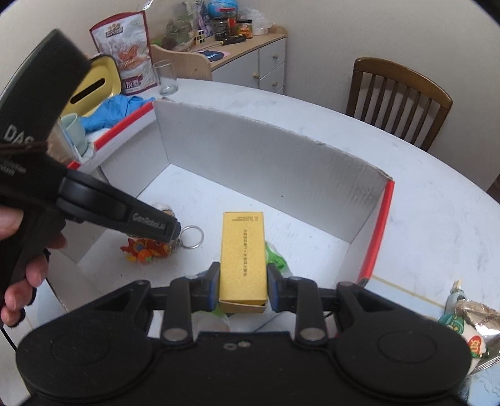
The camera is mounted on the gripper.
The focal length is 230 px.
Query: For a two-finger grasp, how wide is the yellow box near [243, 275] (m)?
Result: 0.027 meters
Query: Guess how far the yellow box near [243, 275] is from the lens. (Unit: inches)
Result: 5.2 inches
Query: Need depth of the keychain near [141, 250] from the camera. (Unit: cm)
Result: 23.4 centimeters
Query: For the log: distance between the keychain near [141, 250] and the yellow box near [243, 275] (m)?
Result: 0.151 meters
